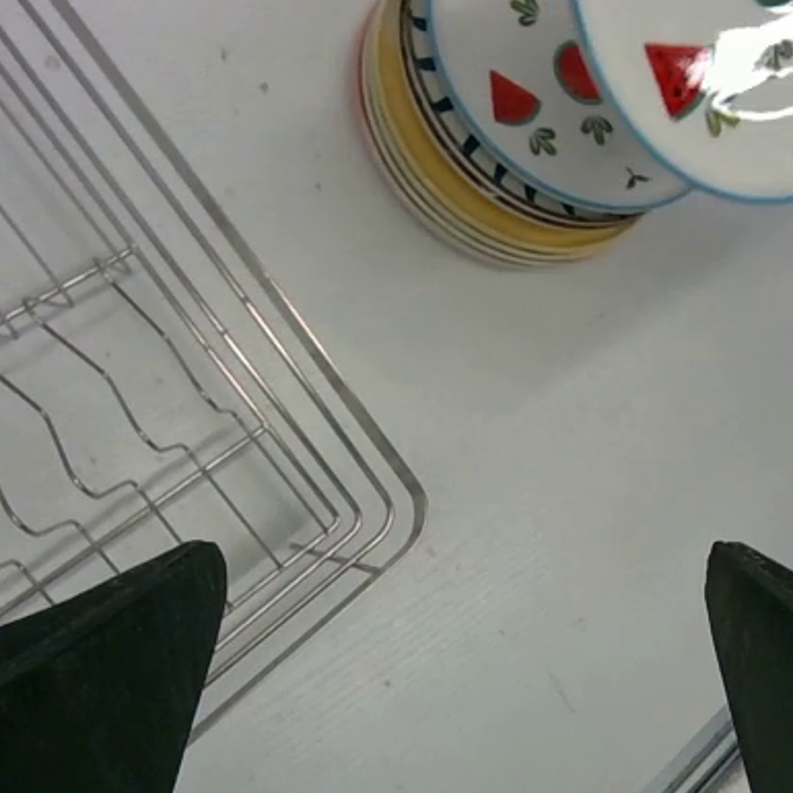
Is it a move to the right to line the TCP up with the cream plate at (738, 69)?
yes
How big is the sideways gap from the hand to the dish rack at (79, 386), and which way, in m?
0.199 metres left
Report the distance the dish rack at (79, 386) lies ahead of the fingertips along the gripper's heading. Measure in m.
0.201 metres
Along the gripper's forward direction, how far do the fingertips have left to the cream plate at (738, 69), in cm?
27.5 centimetres
